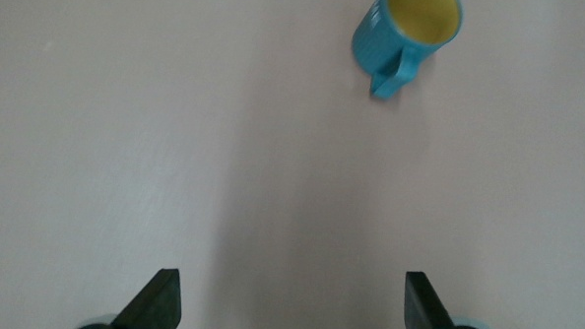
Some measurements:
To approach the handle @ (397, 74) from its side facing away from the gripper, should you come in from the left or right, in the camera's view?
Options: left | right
right

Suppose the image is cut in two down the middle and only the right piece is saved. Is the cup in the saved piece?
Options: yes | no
yes

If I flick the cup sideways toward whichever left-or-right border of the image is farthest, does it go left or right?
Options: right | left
left

